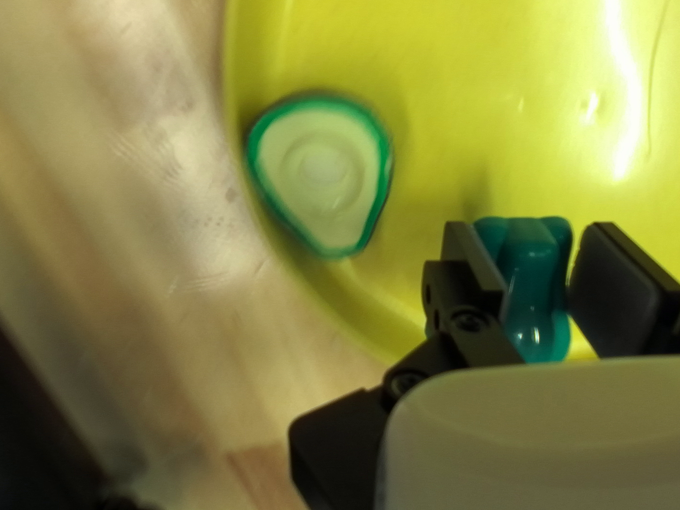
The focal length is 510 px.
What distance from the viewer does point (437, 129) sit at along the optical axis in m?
0.186

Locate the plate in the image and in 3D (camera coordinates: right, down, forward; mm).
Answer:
(497, 85), at (55, -60, 179)

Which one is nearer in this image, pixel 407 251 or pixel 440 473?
pixel 440 473

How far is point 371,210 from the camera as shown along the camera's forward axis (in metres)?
0.180

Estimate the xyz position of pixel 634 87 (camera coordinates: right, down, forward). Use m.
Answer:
(0.103, -0.059, 0.179)

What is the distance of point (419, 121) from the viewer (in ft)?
0.606

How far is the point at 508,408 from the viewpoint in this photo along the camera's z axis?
7.2 cm

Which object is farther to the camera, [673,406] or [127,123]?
[127,123]

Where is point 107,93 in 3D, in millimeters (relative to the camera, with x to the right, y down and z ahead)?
(-85, -59, 183)

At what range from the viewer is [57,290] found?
22.5 centimetres

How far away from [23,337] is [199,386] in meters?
0.087

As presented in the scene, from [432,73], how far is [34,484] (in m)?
0.233

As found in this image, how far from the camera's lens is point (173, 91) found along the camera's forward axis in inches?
7.18

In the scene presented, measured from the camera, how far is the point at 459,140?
0.188m

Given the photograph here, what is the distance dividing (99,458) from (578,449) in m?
0.284

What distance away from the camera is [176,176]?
19.8 cm

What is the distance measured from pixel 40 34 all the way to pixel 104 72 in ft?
0.077
